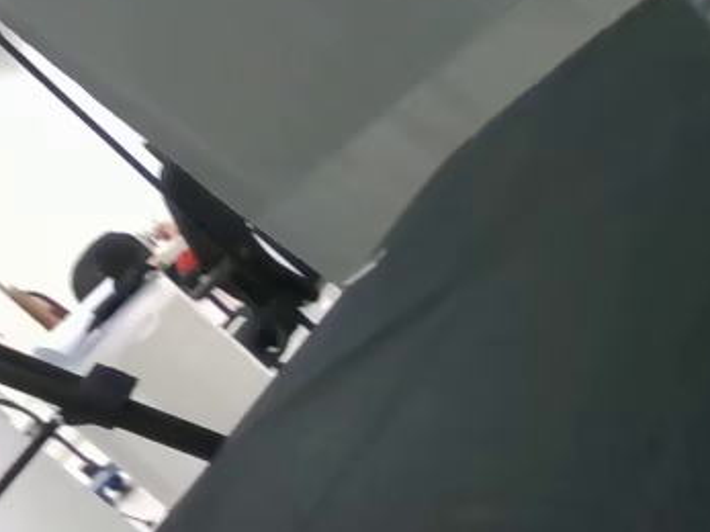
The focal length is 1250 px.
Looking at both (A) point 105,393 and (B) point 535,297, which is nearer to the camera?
(B) point 535,297

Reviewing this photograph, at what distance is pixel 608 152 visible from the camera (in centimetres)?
57.8

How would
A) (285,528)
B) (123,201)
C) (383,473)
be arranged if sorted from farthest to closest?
(123,201) > (285,528) > (383,473)

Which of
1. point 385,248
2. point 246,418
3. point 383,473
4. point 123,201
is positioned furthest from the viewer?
point 123,201

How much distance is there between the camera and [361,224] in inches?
104.26

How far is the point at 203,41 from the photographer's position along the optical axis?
7.793 feet

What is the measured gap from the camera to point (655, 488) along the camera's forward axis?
0.286 metres

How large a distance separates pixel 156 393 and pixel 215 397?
14.6 cm

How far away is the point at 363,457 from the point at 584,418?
17.1 centimetres

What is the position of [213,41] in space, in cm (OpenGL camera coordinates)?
(-26.1, 41.9, -236.5)

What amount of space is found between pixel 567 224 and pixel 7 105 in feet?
25.120

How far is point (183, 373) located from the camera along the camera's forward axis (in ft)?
9.539

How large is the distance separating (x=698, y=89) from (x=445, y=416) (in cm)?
19.4

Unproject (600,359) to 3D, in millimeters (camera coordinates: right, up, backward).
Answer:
(75, -29, -378)

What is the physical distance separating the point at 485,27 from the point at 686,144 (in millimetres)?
1633

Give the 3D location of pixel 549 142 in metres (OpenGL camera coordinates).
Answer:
(0.112, 0.072, -0.712)

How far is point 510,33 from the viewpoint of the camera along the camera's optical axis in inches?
81.47

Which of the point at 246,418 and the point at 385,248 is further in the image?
the point at 385,248

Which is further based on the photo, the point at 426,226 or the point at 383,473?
the point at 426,226

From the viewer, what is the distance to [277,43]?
2.305 meters

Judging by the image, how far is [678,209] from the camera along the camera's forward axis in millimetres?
431

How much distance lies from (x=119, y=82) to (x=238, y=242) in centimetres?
132.1

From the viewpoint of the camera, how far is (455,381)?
0.486m
